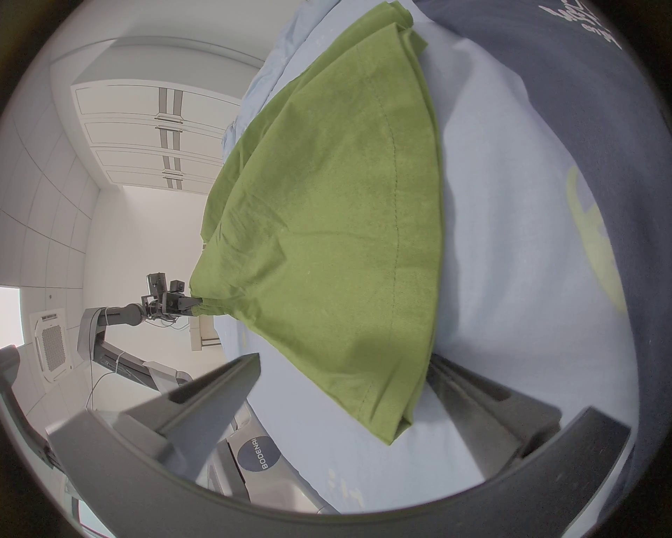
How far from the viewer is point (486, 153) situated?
0.167ft

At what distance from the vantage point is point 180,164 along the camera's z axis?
1.297m

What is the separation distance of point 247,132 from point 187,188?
95.11 inches

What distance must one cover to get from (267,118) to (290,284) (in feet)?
0.656

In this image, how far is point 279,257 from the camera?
0.168 meters

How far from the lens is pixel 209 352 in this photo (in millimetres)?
2592

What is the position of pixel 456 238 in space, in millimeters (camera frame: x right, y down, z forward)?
(48, -12, 63)

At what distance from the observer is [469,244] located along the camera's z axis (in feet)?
0.192

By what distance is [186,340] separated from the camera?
2348mm

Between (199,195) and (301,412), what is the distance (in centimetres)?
271.9

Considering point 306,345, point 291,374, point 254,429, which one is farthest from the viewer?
point 254,429

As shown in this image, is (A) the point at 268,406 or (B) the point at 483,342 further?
(A) the point at 268,406

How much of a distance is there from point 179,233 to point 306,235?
117.25 inches

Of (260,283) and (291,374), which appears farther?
(260,283)

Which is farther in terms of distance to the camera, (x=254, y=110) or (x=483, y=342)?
(x=254, y=110)

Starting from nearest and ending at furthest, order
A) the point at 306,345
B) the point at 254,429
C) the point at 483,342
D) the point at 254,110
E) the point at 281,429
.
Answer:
the point at 483,342
the point at 306,345
the point at 281,429
the point at 254,429
the point at 254,110

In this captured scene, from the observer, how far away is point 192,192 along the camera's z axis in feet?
5.974

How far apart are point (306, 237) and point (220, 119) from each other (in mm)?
1583

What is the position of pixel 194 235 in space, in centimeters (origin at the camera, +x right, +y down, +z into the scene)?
(-206.1, -49.0, 222.2)

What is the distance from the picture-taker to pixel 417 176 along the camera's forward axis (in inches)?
2.92

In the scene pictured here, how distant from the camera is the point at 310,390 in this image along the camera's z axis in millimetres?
133

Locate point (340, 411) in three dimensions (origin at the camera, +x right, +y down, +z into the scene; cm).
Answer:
(0.4, 9.8, 10.5)
